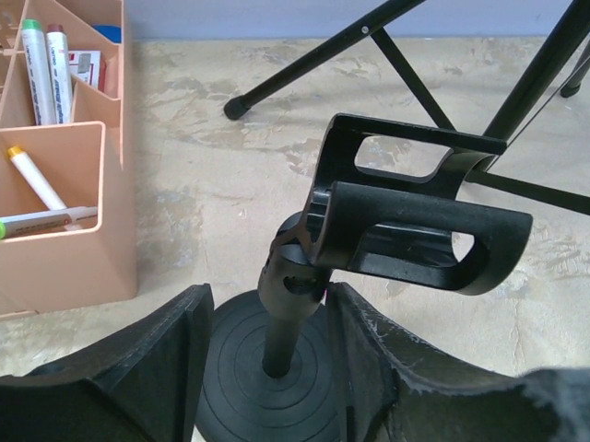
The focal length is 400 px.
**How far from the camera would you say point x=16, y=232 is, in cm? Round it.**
20 centimeters

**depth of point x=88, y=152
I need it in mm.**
259 millimeters

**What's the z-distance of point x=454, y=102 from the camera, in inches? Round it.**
17 inches

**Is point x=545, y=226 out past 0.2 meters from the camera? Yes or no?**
yes

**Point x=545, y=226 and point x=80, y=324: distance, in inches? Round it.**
15 inches

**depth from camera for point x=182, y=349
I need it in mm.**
108 millimeters

